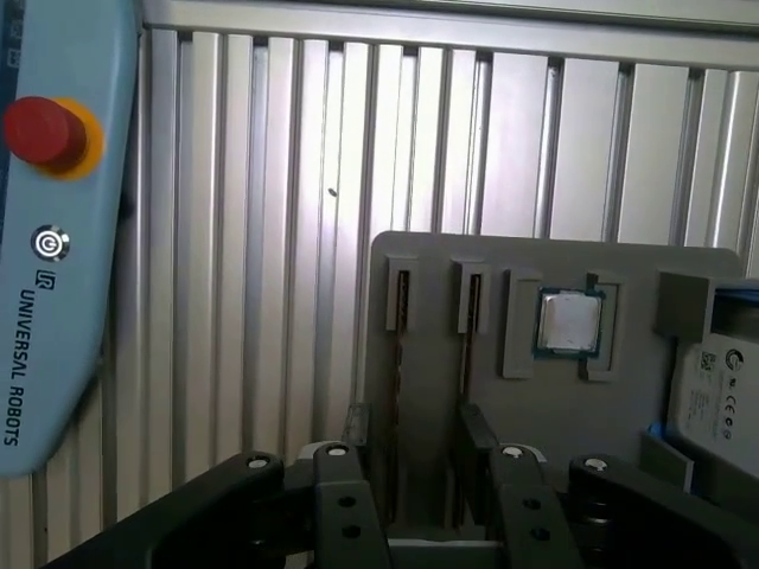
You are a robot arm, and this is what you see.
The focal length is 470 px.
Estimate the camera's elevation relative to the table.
10.2 inches
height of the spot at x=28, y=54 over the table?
1.3 inches
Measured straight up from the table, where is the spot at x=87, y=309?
1.2 inches
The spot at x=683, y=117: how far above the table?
0.0 inches
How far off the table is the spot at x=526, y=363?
0.6 inches
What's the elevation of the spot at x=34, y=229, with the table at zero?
1.3 inches
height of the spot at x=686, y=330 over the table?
1.3 inches
